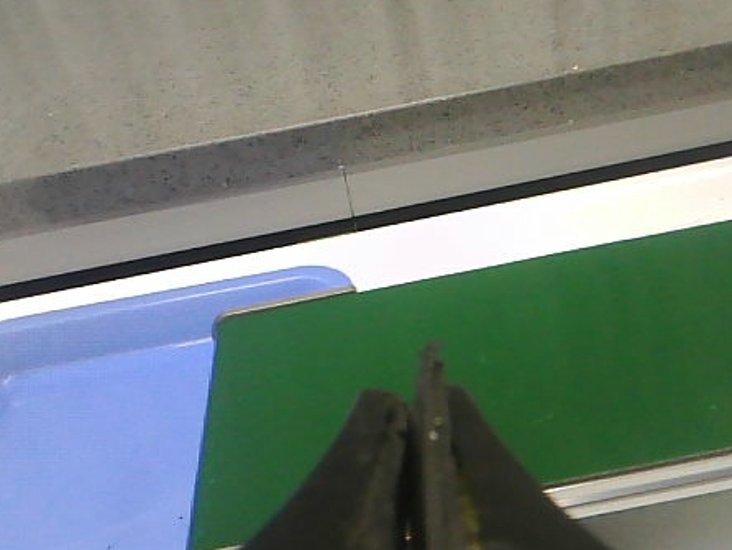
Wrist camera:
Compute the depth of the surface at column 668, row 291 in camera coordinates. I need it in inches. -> That's 15.3 inches.
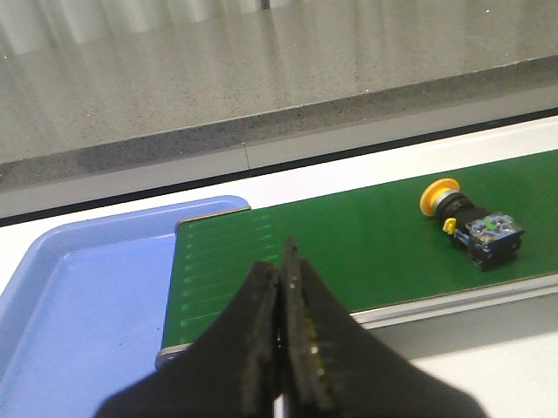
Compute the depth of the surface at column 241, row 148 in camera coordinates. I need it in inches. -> That's 23.5 inches.
